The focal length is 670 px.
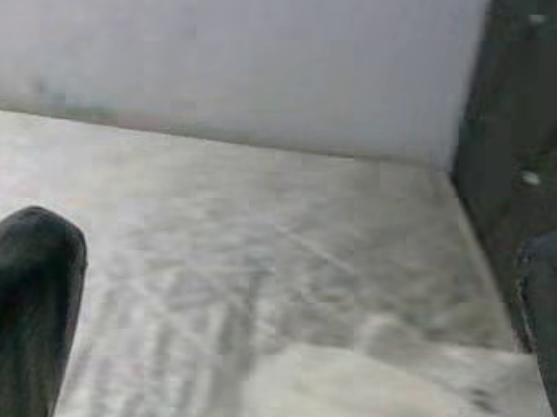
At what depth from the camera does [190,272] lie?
899mm

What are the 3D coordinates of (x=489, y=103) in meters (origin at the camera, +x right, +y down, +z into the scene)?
(0.345, -0.172, 1.118)

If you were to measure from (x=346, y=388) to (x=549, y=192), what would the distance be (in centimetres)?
43.2

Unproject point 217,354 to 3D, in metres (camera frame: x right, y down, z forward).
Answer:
(-0.070, 0.165, 0.754)

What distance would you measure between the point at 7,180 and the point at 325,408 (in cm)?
77.7

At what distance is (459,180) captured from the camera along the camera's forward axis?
1.24 m

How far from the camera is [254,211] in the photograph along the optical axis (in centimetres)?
108.6

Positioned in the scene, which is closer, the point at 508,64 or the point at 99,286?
the point at 99,286

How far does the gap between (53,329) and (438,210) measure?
111.7 centimetres

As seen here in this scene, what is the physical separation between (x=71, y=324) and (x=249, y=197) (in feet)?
3.39

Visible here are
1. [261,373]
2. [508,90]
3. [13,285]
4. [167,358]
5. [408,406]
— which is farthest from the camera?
[508,90]

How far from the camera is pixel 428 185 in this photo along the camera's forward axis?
1249 millimetres

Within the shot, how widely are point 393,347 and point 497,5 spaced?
796 millimetres

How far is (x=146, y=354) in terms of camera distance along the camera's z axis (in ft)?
2.42

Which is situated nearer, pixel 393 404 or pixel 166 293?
pixel 393 404

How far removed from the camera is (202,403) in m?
0.68

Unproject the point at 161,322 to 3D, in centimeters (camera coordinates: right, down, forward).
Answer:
(-13.9, 13.7, 79.0)

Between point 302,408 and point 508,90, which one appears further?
point 508,90

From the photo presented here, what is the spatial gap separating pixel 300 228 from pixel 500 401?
588mm

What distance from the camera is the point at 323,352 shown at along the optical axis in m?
0.57

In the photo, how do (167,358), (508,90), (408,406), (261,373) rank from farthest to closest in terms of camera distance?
(508,90) → (167,358) → (261,373) → (408,406)

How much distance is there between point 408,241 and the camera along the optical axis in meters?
1.05

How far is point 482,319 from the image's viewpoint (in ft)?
2.88
